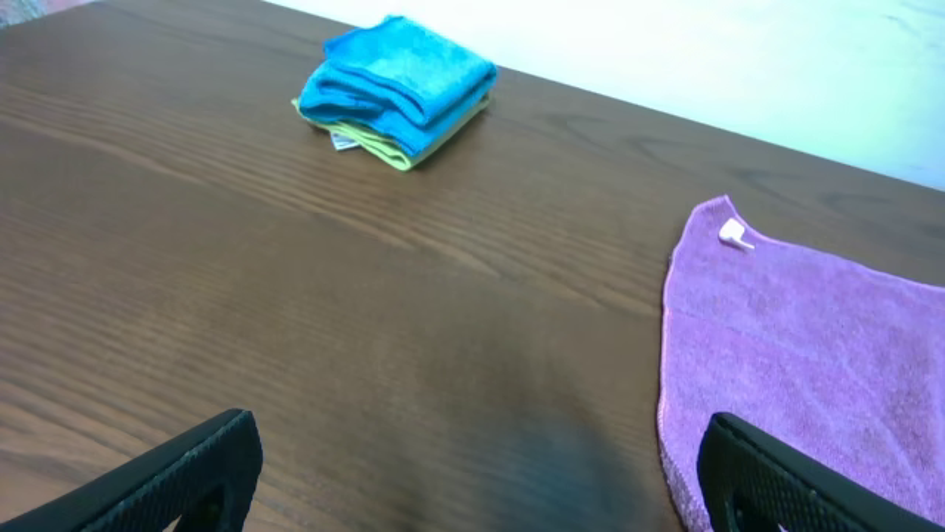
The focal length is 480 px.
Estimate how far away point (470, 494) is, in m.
0.219
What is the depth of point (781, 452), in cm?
7.5
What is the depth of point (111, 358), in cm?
23.5
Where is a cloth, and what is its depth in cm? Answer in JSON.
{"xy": [399, 82], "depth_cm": 35.2}
